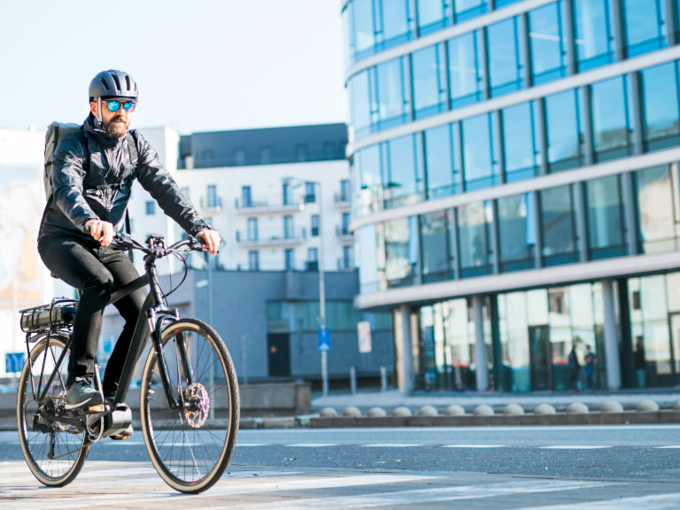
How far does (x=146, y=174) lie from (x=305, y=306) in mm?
60627

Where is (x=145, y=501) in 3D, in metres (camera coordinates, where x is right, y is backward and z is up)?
(-0.90, -5.06, -1.14)

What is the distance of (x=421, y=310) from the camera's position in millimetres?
44771

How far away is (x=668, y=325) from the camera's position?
112 feet

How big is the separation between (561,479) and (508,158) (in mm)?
34288

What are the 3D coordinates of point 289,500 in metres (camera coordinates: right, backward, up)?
(-0.23, -4.92, -1.11)

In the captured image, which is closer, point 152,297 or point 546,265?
point 152,297

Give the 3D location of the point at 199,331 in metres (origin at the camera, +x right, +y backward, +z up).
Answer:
(-0.68, -5.26, -0.37)

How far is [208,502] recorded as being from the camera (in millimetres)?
4915

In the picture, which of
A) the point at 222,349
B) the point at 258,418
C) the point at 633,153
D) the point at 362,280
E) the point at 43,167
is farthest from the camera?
the point at 362,280

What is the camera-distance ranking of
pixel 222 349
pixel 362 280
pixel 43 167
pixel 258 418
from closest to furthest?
pixel 222 349 < pixel 43 167 < pixel 258 418 < pixel 362 280

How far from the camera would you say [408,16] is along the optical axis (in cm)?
4343

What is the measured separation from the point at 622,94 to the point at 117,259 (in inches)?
1247

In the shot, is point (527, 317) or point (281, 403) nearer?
point (281, 403)

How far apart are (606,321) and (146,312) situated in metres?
32.4

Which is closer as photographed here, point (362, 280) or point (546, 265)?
point (546, 265)

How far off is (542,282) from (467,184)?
5.35m

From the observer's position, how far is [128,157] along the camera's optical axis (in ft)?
19.1

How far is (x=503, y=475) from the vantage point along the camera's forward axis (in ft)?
20.5

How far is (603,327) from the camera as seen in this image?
36475 millimetres

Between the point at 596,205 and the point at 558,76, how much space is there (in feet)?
16.2

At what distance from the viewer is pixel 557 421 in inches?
706

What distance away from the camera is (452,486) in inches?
215
